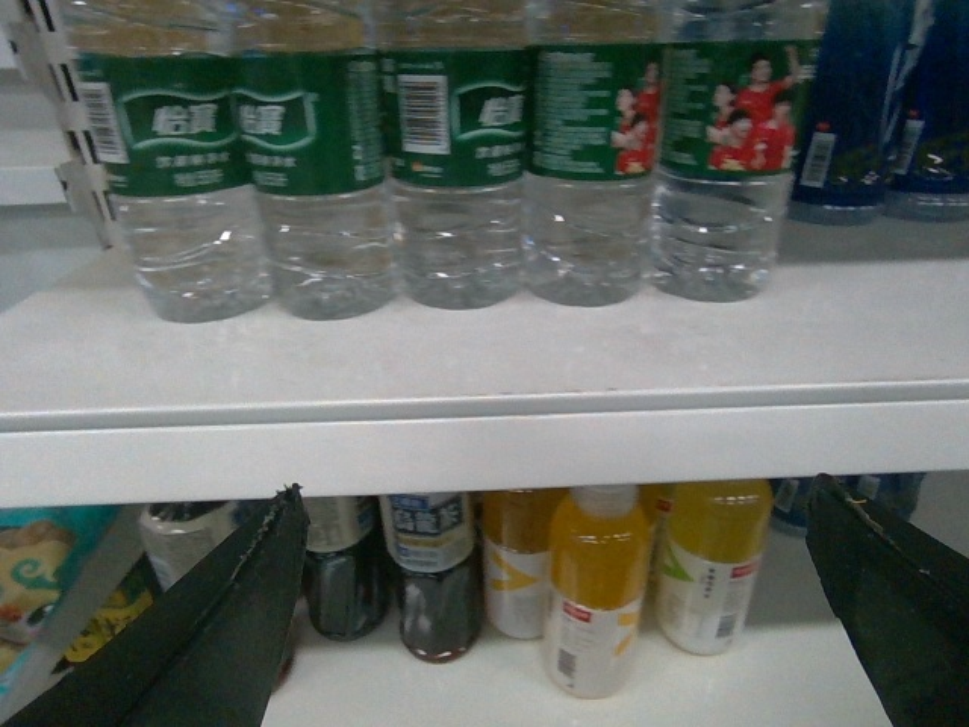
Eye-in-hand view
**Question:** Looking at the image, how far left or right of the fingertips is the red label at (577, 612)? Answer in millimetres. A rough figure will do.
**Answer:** right: 42mm

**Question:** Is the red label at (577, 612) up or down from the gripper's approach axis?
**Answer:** down

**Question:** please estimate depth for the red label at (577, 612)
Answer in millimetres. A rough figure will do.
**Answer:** 391mm

